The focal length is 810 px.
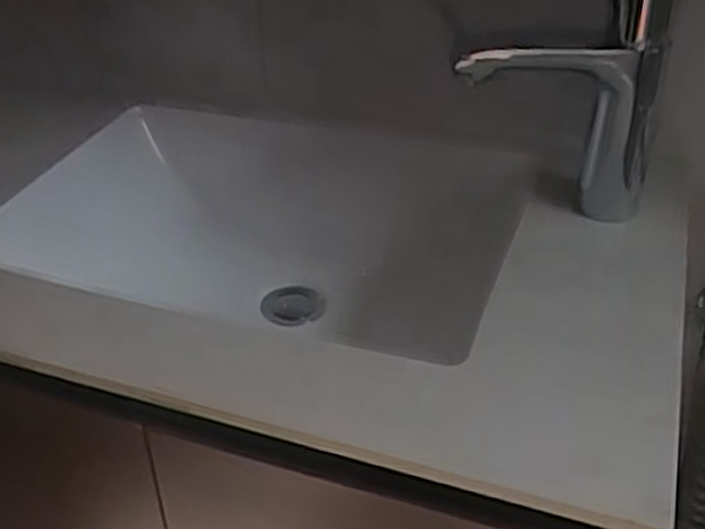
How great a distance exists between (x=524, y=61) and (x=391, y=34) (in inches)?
10.42

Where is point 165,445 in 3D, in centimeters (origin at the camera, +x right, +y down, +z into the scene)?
(-12.0, 11.6, 51.0)

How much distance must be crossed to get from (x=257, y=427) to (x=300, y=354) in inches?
2.69

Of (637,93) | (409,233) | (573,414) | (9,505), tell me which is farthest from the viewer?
(409,233)

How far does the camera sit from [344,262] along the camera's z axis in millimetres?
821

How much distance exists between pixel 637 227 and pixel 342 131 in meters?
0.291

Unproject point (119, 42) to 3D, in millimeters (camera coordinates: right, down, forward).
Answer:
(-252, -240, 868)

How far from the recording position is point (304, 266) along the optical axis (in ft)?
2.725

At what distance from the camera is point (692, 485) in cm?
81.9

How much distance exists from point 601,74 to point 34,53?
0.645 meters

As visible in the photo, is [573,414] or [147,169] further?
[147,169]

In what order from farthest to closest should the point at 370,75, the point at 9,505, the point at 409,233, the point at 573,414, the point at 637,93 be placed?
the point at 370,75
the point at 409,233
the point at 9,505
the point at 637,93
the point at 573,414

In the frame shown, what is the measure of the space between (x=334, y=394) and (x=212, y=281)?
380mm

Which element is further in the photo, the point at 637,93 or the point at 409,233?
the point at 409,233

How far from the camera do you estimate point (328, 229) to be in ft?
2.680

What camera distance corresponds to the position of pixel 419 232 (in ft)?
2.571

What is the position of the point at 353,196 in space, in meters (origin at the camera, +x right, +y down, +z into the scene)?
(0.000, -0.066, 0.797)

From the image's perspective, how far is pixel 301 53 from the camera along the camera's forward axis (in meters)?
0.892

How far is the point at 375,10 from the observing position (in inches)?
31.81

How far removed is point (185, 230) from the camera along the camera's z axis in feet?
2.748

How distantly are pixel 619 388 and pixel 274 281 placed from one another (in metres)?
0.435

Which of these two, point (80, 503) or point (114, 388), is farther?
point (80, 503)

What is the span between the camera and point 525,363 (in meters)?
0.493
